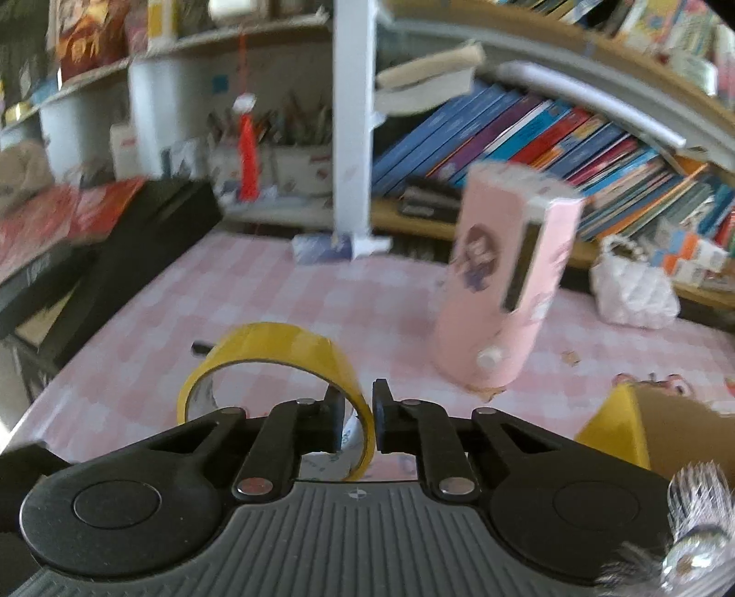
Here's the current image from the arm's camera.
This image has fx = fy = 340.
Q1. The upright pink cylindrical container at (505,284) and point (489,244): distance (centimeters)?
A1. Roughly 2.7cm.

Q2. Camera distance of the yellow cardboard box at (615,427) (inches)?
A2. 4.3in or so.

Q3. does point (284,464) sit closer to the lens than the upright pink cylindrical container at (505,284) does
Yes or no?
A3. Yes.

